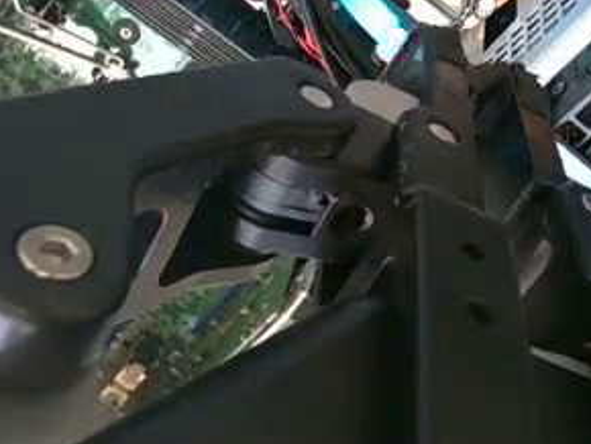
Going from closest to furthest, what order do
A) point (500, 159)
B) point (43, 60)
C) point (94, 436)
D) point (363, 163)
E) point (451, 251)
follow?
point (94, 436)
point (451, 251)
point (363, 163)
point (500, 159)
point (43, 60)

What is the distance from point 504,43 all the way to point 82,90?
0.526ft

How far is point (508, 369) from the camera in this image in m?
0.075

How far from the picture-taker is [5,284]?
69 millimetres

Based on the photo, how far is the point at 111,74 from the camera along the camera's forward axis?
36.3 centimetres

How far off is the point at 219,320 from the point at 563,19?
283 millimetres

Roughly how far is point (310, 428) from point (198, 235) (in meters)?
0.041

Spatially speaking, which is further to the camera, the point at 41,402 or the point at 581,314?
the point at 581,314

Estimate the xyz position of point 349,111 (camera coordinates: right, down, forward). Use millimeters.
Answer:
(8, -16, 113)

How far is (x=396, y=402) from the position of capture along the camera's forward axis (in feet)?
0.243

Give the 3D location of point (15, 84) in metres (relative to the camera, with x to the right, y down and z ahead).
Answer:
(-0.125, -0.063, 0.382)

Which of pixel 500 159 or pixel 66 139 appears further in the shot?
pixel 500 159

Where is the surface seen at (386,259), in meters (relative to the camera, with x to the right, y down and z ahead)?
(0.011, 0.004, 0.096)

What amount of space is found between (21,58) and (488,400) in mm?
343

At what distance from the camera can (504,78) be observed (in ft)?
0.483

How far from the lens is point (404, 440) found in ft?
0.223

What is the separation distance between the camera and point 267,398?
7.2 cm

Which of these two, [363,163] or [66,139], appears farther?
[363,163]

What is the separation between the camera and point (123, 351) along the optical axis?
451 mm

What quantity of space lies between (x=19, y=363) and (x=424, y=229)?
0.043 metres

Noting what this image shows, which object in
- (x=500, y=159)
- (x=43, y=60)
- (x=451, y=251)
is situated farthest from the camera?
(x=43, y=60)

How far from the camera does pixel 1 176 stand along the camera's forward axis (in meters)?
0.078
